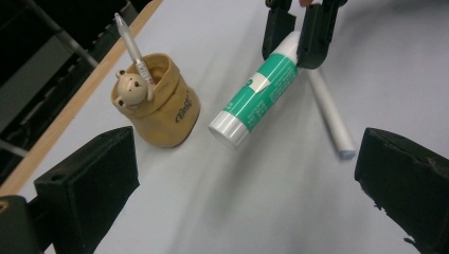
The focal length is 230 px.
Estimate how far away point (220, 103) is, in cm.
28.9
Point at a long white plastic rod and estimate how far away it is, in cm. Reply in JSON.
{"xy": [343, 142], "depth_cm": 19.5}
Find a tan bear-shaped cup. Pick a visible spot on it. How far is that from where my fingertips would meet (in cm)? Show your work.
Where the fingertips would meet: pixel (244, 142), depth ≈ 11.4 cm
Tan bear-shaped cup: pixel (161, 111), depth ≈ 23.4 cm
Ahead = object depth - fingertip depth = 23.4 - 11.4 = 12.0 cm
Right of the fingertips ≈ -7.4 cm
Down from the fingertips ≈ -2.4 cm
Straight-line distance = √(ahead² + right² + down²) = √(12.0² + (-7.4)² + (-2.4)²) = 14.3 cm
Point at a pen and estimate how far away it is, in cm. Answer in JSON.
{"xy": [124, 29], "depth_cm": 25.0}
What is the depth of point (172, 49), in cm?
40.4
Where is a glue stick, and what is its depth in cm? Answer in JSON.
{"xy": [236, 121], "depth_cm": 14.4}
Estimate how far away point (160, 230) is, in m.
0.223
